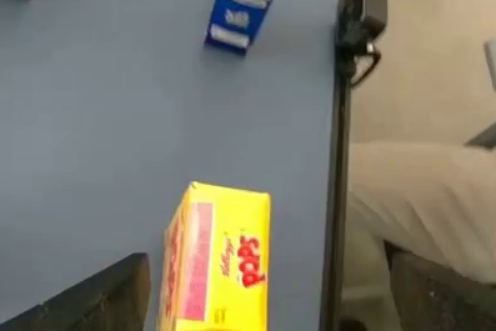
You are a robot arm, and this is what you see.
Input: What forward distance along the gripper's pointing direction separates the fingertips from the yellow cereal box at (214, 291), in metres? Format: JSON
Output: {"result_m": 0.05}
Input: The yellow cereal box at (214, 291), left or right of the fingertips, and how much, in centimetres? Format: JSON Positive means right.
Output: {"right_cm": -2}
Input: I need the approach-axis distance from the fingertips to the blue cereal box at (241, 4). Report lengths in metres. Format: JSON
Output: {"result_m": 0.24}
